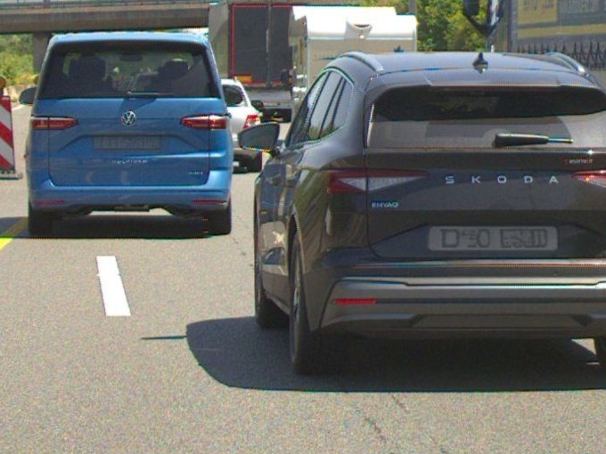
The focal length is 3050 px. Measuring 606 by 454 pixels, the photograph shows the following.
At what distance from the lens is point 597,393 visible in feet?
47.2

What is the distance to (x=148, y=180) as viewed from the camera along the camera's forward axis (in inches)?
1069

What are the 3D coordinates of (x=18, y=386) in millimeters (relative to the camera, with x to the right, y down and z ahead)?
(-1353, 756, 14546)

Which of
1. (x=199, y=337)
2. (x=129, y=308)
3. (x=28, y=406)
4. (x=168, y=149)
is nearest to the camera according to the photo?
(x=28, y=406)

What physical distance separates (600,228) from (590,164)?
11.5 inches

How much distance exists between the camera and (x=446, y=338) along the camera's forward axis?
46.4 ft

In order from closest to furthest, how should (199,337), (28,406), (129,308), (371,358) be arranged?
(28,406) → (371,358) → (199,337) → (129,308)

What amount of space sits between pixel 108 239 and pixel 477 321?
1312cm

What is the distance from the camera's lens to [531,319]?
13.9 m

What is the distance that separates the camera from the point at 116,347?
16.5m

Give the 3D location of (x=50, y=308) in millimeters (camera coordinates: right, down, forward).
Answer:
(-1593, 509, 19258)

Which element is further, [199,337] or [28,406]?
[199,337]

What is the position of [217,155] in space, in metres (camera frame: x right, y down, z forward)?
(-0.76, -0.64, 27.24)

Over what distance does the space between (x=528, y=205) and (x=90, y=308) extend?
228 inches

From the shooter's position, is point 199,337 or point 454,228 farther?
point 199,337

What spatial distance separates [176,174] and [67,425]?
14.3 m

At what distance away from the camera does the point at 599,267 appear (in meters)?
14.0

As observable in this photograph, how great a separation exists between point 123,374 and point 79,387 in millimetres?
664

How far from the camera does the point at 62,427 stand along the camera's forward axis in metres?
12.7

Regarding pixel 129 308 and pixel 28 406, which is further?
pixel 129 308

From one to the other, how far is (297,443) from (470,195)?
6.65ft

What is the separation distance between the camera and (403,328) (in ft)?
45.8

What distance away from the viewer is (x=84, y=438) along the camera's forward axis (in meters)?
12.7
